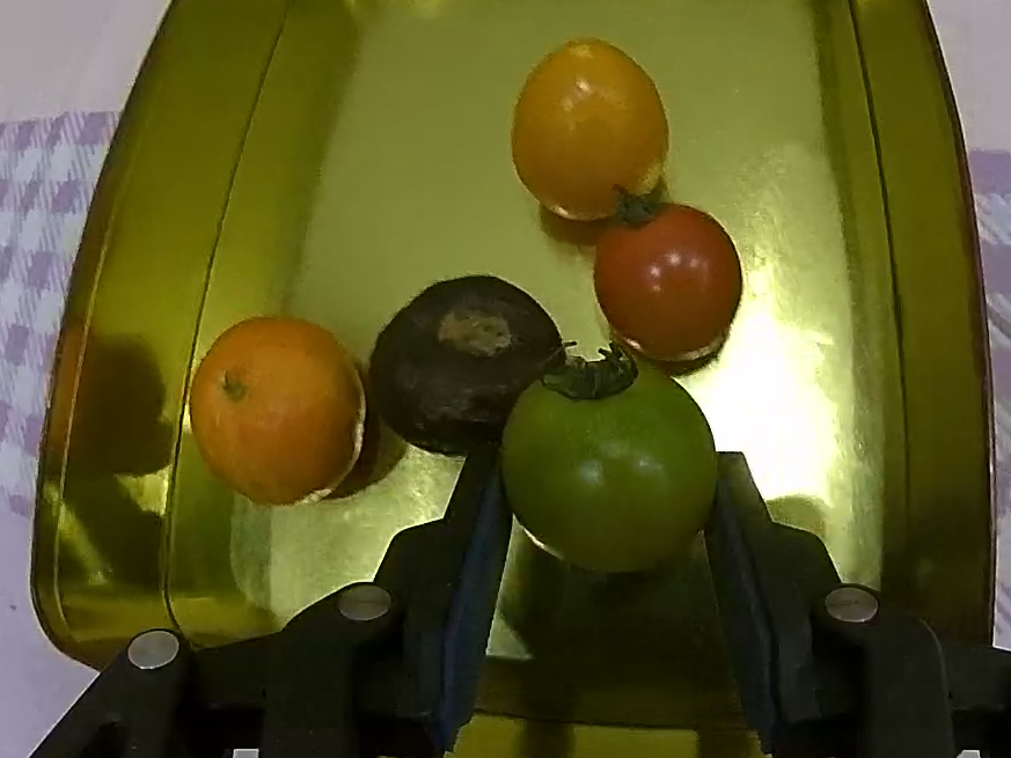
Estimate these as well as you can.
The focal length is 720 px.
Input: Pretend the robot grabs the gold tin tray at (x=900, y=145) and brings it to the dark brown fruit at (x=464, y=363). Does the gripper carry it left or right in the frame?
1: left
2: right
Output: 1
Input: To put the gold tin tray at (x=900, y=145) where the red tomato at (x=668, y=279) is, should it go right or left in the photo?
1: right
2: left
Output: 2
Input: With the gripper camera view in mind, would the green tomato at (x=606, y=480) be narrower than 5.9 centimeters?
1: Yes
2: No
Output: 1
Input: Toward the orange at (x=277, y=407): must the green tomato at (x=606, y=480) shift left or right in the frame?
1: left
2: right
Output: 1
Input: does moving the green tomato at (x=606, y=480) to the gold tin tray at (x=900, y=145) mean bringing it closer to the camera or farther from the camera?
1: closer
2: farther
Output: 2
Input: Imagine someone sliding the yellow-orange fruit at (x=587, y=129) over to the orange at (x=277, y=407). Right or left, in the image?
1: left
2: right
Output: 1
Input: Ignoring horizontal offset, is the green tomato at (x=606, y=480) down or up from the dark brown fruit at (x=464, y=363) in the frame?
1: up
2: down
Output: 2
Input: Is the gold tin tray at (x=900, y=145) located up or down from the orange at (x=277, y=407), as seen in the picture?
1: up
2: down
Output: 1
